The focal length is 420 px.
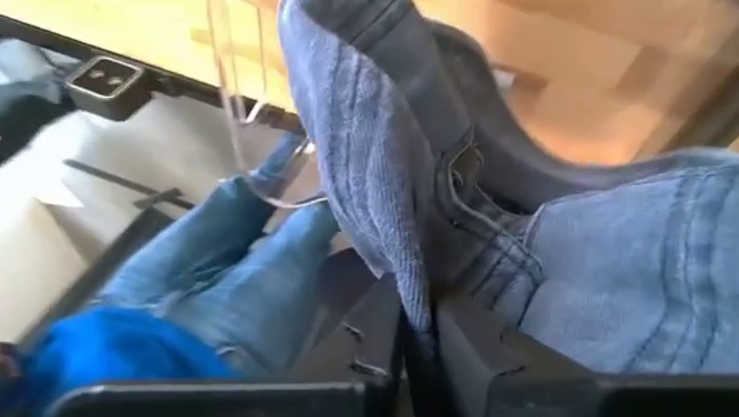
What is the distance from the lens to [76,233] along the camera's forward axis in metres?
2.987

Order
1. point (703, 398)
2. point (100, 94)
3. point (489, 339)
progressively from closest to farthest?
point (703, 398)
point (489, 339)
point (100, 94)

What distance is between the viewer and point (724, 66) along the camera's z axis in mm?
231

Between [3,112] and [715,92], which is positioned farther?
[3,112]

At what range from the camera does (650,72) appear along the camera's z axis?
0.806 ft

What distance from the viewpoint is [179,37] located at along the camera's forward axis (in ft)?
1.117

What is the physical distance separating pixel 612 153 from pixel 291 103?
0.815 ft

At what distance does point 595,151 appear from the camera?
0.293 metres

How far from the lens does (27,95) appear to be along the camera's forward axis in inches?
47.95

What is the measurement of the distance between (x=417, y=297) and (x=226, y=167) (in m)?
1.942

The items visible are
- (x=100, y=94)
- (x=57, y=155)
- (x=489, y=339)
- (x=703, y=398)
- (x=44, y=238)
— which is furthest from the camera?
(x=44, y=238)

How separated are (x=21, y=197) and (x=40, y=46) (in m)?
2.923

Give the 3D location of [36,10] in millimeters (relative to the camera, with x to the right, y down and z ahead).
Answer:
(-292, -173, 369)

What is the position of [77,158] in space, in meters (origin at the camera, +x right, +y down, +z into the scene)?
(-1.599, -0.270, 2.289)

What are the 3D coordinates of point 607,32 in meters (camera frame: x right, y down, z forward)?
(0.137, -0.101, 0.238)

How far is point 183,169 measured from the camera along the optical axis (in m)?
2.027

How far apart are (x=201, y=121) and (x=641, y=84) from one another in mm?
1739

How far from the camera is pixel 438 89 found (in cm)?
13.2

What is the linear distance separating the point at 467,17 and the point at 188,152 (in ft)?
6.207

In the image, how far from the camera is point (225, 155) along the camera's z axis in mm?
1844

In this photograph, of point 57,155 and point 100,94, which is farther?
point 57,155

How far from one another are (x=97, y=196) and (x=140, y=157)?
692 millimetres

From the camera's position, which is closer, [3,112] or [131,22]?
[131,22]
